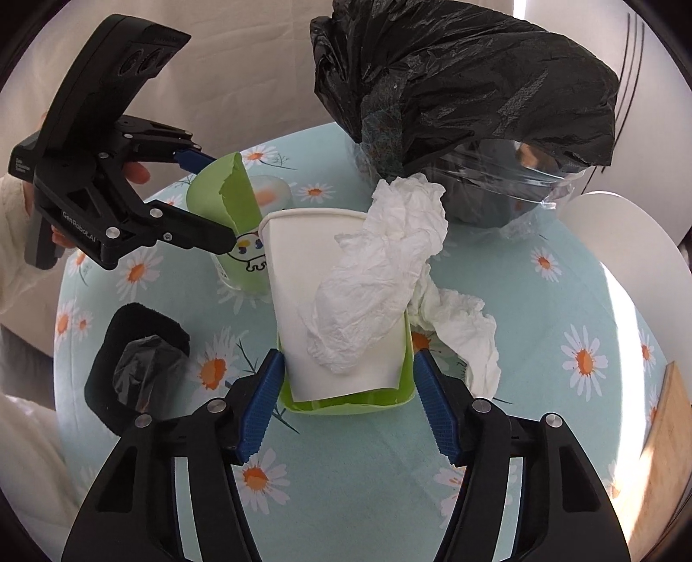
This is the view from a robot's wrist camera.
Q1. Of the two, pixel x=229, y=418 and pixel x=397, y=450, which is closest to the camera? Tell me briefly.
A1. That's pixel x=229, y=418.

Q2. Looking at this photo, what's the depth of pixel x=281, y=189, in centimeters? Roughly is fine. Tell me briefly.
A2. It's about 26 centimeters away.

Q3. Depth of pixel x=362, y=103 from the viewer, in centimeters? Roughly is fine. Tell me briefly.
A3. I'd estimate 14 centimeters.

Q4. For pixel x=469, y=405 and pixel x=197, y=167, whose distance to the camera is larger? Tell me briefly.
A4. It's pixel x=197, y=167.

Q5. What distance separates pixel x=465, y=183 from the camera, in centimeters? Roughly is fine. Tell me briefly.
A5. 15 centimeters.

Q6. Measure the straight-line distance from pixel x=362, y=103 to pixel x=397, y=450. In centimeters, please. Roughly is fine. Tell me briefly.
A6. roughly 22 centimeters

